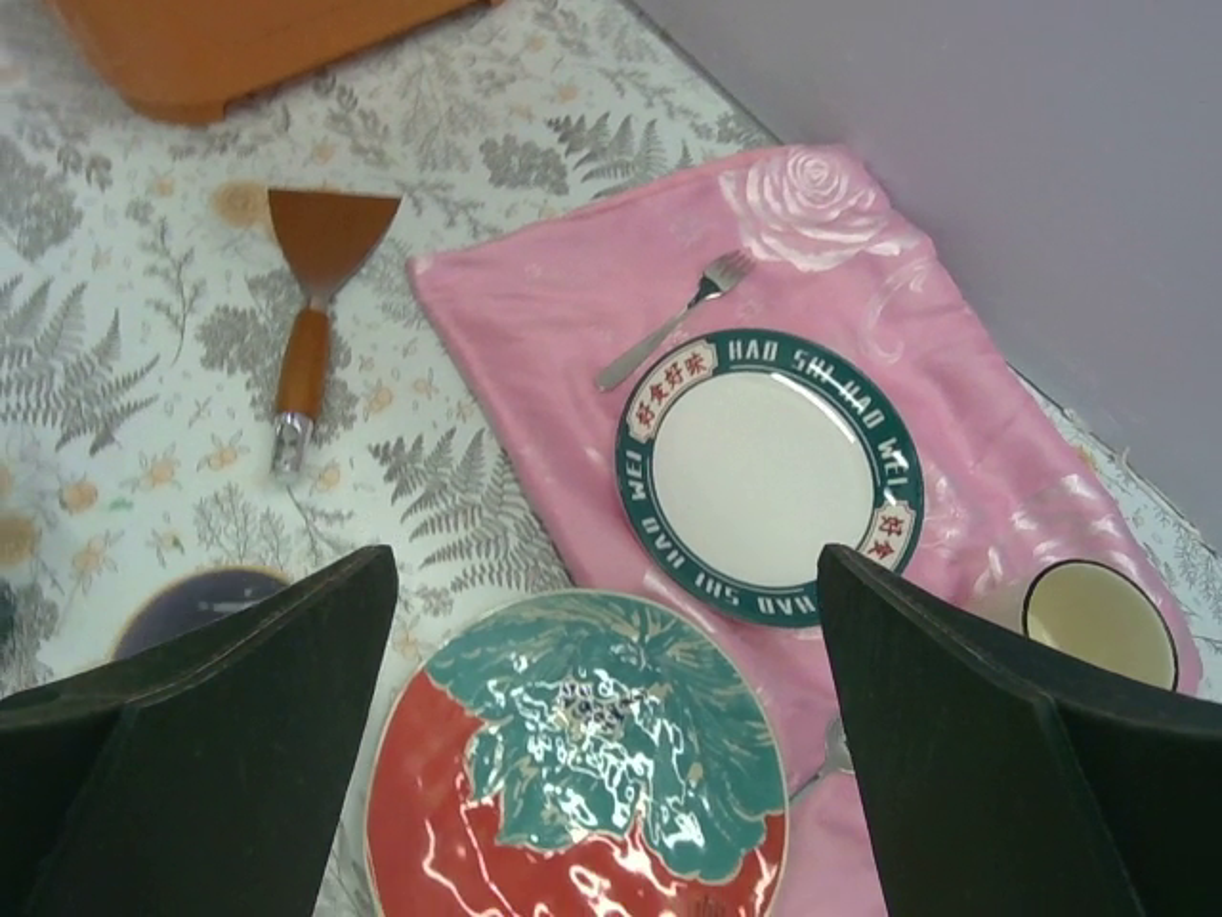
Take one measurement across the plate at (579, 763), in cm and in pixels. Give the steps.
Physical span ≈ 20.6 cm
Edges: (379, 753), (776, 753)
Span in pixels = 776 - 379 = 397 px
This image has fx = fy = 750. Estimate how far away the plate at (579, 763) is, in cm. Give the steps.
Depth = focal length × physical span / span in pixels = 750 × 20.6 / 397 = 38.9 cm
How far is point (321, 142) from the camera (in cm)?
53.7
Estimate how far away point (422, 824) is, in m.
0.37
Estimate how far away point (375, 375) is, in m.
0.47
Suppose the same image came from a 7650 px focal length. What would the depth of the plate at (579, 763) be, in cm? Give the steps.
Depth = focal length × physical span / span in pixels = 7650 × 20.6 / 397 = 397.0 cm
